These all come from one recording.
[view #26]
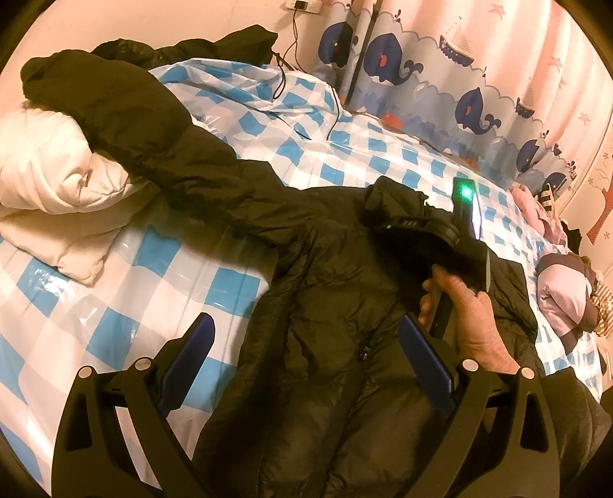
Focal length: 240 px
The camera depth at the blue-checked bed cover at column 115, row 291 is 191 millimeters.
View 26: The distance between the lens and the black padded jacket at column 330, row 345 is 210 millimeters.
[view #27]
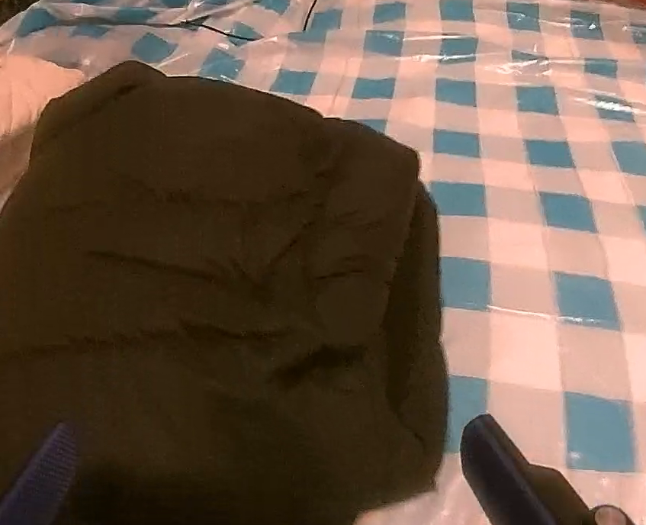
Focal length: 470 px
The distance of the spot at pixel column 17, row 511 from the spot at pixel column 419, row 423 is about 201 millimeters.
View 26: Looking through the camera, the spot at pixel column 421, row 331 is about 89 millimeters away.
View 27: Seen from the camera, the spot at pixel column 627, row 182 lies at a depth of 435 millimeters.
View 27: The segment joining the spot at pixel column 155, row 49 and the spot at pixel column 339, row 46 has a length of 271 millimeters.
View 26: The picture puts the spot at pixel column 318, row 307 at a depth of 225 millimeters.
